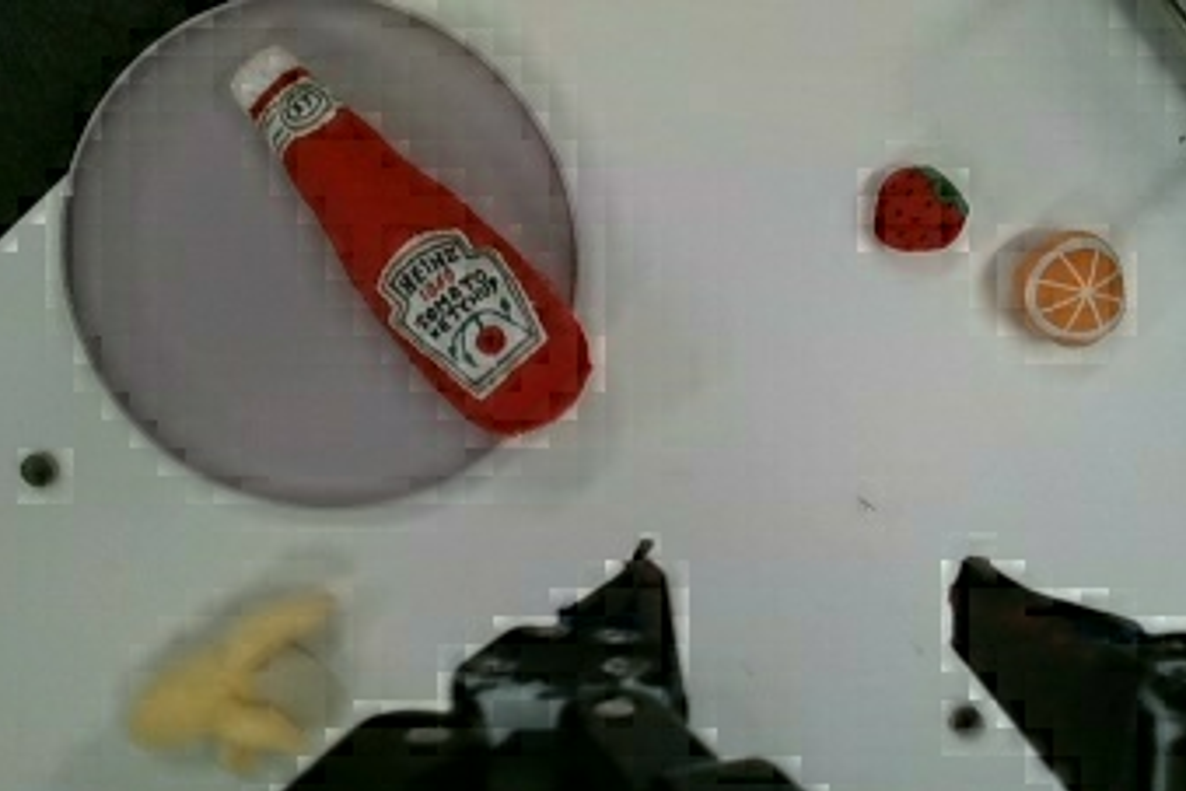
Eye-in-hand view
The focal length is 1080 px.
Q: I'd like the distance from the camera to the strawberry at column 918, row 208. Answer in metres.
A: Roughly 0.539 m
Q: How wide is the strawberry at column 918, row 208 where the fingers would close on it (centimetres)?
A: Roughly 4.5 cm
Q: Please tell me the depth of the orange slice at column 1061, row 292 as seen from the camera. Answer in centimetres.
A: Roughly 53.2 cm
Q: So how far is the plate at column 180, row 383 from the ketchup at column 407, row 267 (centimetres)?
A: Roughly 13.0 cm
